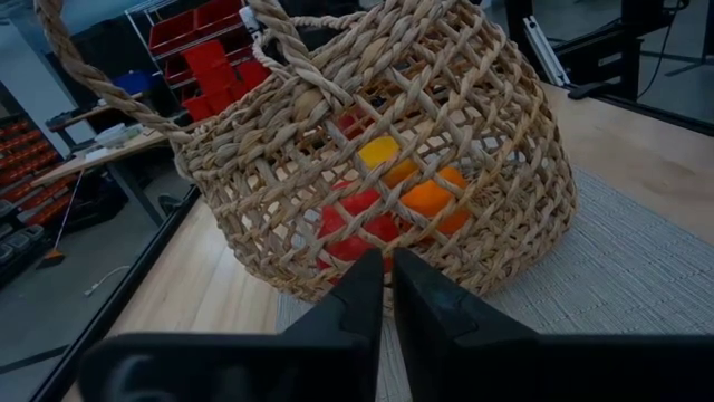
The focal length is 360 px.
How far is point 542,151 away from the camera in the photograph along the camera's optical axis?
20.5cm

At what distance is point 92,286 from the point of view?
98.65 inches

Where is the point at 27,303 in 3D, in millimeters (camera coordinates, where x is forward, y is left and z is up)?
(2621, 2438, -719)

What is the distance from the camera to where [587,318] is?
24.9cm

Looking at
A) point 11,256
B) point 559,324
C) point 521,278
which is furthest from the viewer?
point 11,256

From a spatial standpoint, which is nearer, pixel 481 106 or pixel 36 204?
pixel 481 106

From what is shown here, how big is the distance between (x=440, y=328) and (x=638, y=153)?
0.450 meters

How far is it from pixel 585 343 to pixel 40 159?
4834 mm

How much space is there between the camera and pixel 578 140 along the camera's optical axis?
0.462 meters

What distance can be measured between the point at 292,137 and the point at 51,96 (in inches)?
192.58

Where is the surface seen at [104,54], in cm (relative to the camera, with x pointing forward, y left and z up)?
(358.9, 256.9, 151.5)

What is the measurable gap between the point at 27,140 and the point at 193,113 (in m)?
2.752

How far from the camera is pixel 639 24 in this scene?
72.6cm

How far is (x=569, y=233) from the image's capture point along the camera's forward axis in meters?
0.325

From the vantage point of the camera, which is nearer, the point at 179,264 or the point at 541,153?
the point at 541,153

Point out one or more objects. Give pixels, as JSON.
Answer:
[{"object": "basket", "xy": [379, 144]}]

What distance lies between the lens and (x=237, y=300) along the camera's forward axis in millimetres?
408

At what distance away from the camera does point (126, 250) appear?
2849mm
